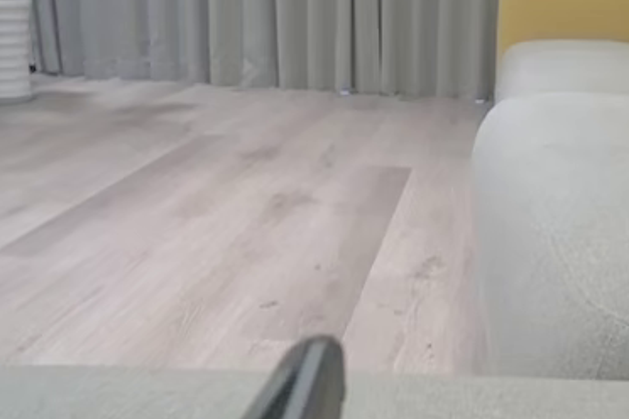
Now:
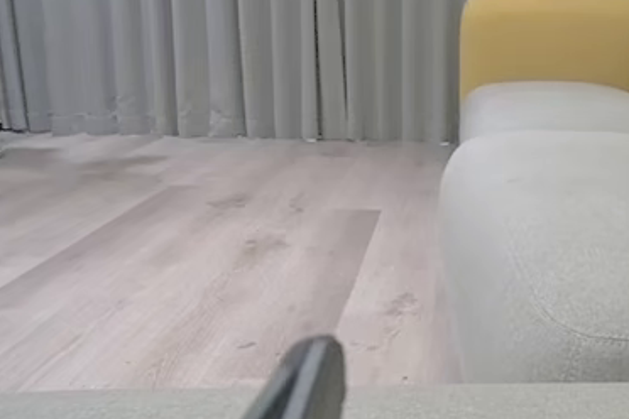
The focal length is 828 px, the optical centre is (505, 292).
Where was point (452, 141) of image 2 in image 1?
[487, 99]
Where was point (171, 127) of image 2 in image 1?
[204, 75]
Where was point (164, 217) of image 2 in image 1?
[192, 167]
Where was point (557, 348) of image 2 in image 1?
[592, 335]
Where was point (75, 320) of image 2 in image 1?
[97, 271]
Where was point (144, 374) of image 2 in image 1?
[163, 330]
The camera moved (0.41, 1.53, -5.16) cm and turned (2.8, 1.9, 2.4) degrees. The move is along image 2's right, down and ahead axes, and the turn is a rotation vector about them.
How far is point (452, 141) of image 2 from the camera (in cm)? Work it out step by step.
Match in image 1: (487, 99)
Lens distortion: small
Corrected for the turn = (487, 99) rotated by (-2.8, -1.9, -2.4) degrees = (453, 142)
Shift in x = 453 - 452 = 1 px, too small to triangulate
Depth ≈ 378.2 cm
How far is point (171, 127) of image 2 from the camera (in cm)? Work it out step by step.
Match in image 1: (204, 75)
Lens distortion: small
Corrected for the turn = (204, 75) rotated by (-2.8, -1.9, -2.4) degrees = (168, 129)
Shift in x = 168 - 171 = -3 px, too small to triangulate
Depth ≈ 371.8 cm
